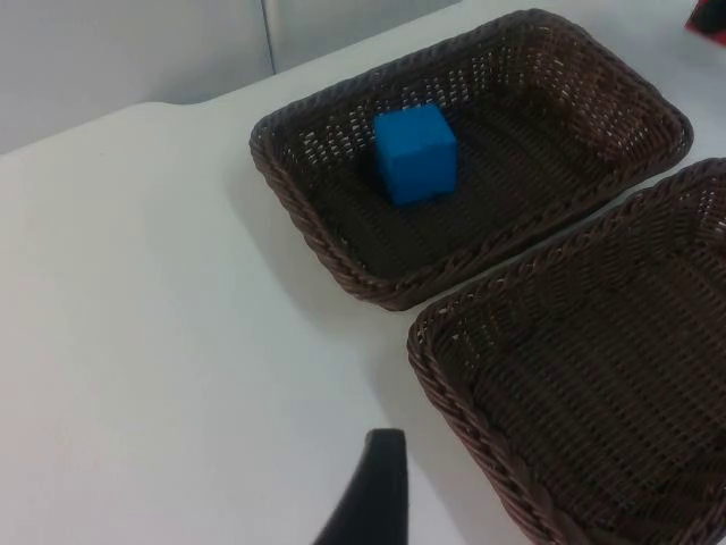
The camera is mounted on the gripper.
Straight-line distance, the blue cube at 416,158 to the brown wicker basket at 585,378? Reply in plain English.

19.3 cm

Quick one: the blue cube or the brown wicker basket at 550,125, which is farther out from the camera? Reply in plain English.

The brown wicker basket, it's more distant.

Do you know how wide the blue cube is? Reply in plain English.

About 5.8 cm.

